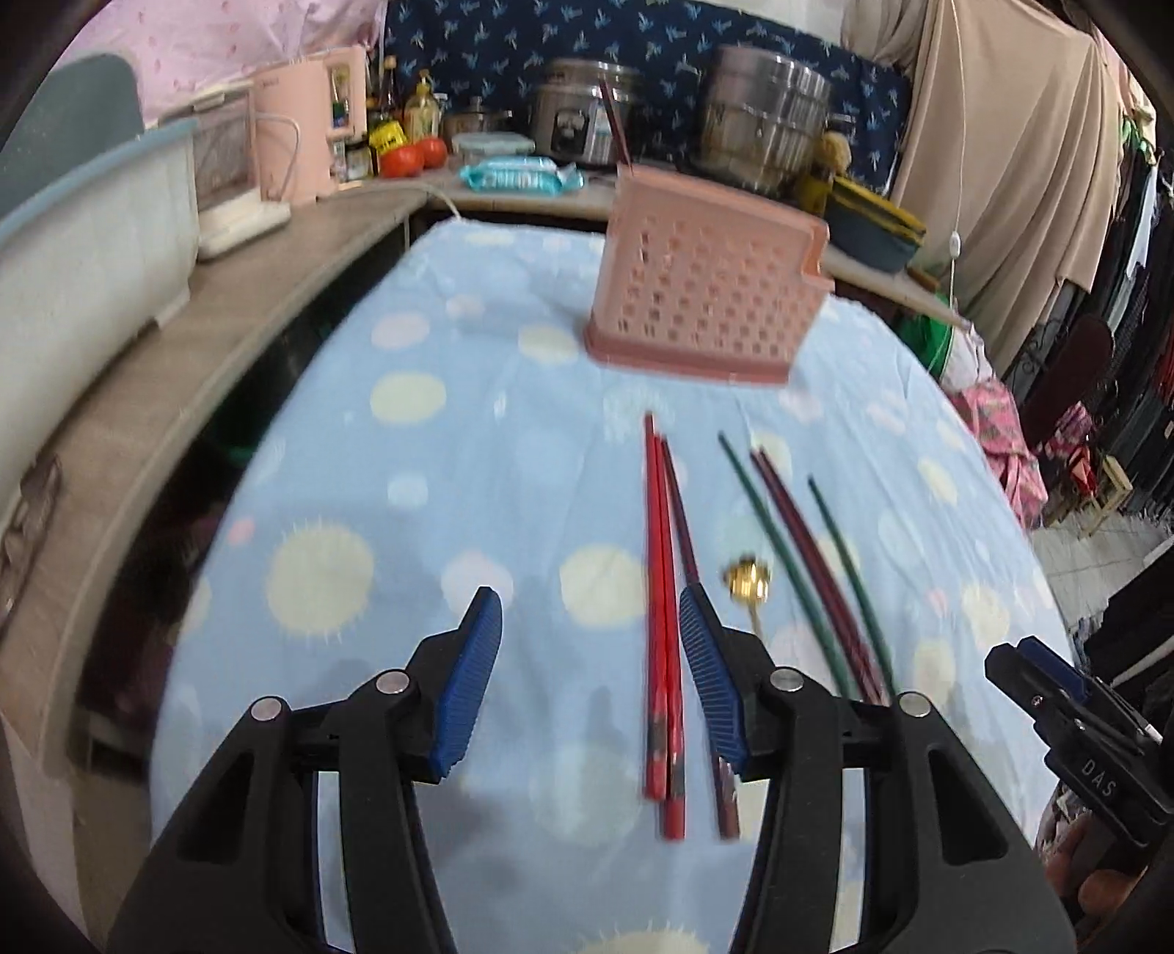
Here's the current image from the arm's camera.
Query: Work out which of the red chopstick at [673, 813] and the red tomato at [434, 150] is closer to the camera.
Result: red chopstick
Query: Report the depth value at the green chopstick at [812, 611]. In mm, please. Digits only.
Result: 222
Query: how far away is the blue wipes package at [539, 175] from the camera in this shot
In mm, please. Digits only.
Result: 609
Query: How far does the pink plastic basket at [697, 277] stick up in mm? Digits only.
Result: 142
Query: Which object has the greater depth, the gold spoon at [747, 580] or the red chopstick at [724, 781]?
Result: gold spoon
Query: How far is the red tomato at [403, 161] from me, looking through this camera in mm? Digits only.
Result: 620
